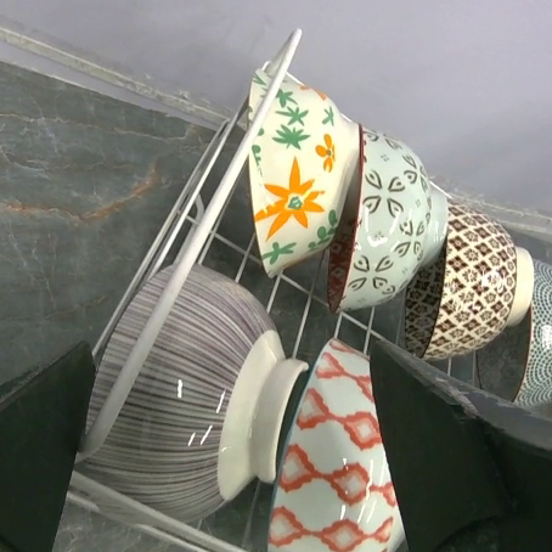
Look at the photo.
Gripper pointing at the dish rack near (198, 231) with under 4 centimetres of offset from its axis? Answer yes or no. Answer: Yes.
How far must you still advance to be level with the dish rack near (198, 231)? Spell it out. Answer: Four centimetres.
